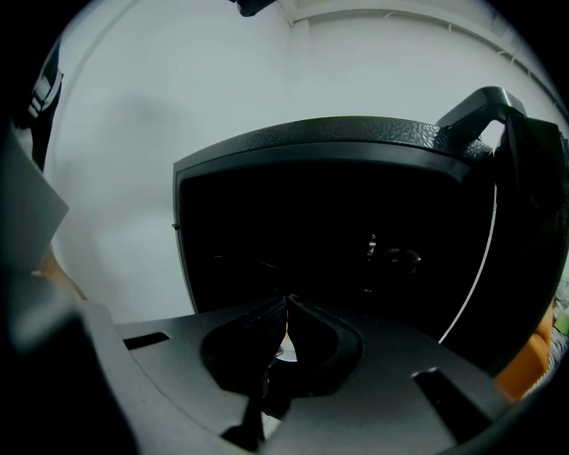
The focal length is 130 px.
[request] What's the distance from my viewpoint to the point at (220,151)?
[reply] 11.4 cm
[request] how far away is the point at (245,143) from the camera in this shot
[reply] 10.0 cm
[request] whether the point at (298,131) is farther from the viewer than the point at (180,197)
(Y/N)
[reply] N
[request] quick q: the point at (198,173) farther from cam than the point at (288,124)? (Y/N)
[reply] Y
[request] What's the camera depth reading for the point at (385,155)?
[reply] 6.2 cm
